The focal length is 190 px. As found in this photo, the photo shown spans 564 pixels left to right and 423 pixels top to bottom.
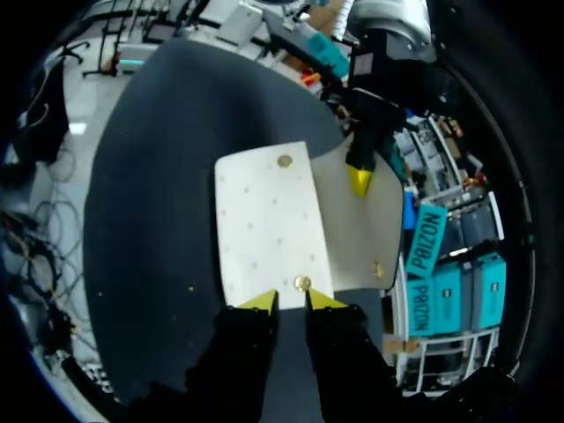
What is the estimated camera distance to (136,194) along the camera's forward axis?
0.575 feet

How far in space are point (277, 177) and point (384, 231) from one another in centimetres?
14.0

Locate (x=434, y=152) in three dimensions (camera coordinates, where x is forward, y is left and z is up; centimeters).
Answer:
(195.1, -203.0, 93.9)

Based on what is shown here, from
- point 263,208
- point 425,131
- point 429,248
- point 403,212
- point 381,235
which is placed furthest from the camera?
point 425,131

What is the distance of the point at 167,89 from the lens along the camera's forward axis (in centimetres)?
22.6

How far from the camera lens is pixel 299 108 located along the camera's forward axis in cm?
50.3

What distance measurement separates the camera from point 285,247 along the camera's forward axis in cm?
20.6

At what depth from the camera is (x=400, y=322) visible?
77.7cm

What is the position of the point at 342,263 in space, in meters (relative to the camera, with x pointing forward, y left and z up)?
(0.239, -0.068, -0.059)

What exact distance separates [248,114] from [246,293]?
34.8 centimetres

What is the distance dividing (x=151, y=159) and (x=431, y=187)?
3035 mm

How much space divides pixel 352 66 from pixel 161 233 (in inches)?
11.61

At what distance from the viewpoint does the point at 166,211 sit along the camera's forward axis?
201 millimetres

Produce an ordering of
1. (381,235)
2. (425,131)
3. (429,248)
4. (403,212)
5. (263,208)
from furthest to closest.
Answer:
(425,131) > (429,248) > (263,208) > (381,235) > (403,212)

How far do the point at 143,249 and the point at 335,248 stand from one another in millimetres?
249

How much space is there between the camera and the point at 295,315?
29.4 centimetres

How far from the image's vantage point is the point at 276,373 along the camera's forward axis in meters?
0.23

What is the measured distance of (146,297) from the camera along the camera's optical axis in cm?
15.5

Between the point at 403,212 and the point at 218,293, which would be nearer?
the point at 403,212

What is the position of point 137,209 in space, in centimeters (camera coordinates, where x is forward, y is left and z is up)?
(17.4, 19.0, 1.2)

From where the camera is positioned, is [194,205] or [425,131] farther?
[425,131]

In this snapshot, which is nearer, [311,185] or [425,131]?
[311,185]

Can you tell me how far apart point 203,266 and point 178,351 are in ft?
0.40
